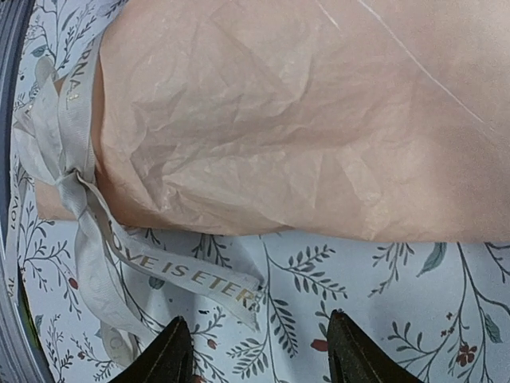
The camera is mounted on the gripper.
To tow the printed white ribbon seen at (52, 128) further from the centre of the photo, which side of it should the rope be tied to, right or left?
left

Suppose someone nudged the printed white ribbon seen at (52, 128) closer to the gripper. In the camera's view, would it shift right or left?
right

